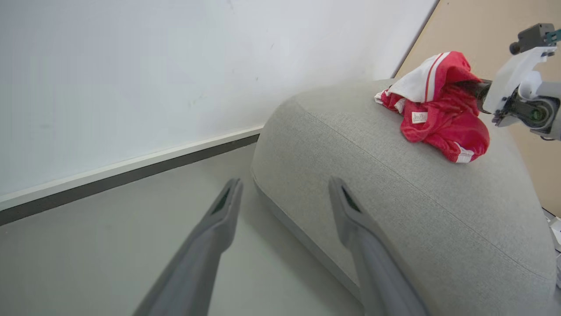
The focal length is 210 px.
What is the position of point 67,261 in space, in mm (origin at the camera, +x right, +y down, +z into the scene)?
(-402, 177, 377)

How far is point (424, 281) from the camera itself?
313 mm

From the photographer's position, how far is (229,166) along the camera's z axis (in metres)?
0.704

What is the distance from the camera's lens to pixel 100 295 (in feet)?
1.170

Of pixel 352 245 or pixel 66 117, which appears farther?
pixel 66 117

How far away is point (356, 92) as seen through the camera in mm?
467

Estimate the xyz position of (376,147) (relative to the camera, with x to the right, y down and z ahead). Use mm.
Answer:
(159, -33, 354)

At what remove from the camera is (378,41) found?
1.015 meters

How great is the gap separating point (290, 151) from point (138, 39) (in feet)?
1.134

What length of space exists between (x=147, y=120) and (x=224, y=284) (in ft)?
1.313

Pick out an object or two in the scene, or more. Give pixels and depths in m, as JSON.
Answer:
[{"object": "clothing", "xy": [438, 113], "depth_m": 0.363}, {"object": "seat", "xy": [386, 206], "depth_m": 0.329}]

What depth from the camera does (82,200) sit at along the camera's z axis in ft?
1.551

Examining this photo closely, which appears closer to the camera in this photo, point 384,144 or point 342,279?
point 384,144

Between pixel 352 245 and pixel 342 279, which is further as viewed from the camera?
pixel 342 279

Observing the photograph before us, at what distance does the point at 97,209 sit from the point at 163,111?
268mm

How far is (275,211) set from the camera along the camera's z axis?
0.517 meters

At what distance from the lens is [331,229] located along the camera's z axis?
0.404 meters

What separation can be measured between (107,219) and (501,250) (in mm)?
711
